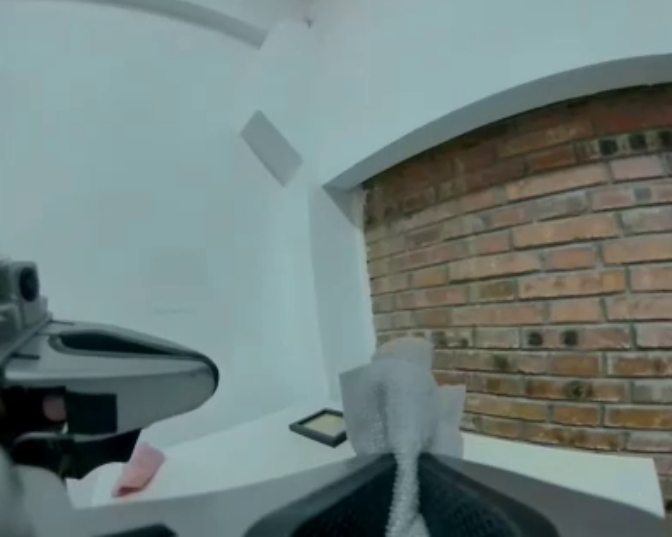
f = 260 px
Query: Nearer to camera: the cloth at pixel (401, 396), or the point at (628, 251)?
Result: The cloth at pixel (401, 396)
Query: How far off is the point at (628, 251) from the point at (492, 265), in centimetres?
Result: 30.4 centimeters
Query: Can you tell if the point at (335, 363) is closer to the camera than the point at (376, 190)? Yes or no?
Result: Yes
